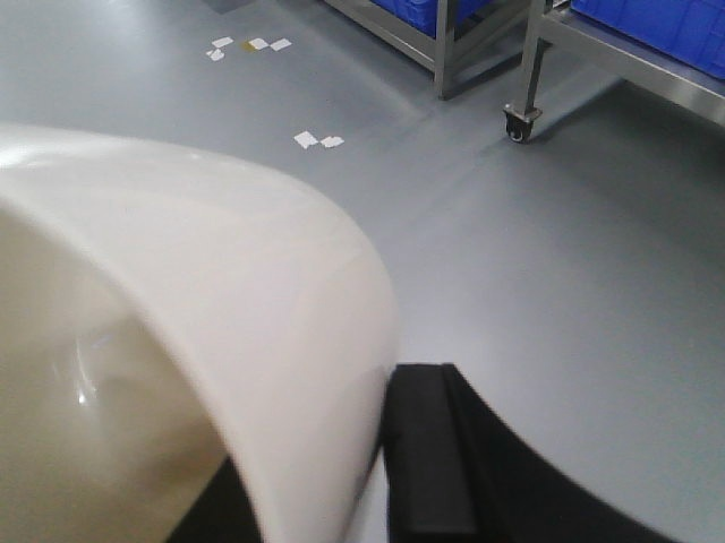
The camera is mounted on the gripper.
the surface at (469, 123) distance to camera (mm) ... 1605
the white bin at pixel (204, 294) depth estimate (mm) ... 99
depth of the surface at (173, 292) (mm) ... 100
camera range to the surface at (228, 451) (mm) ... 172
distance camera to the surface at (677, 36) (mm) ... 1113
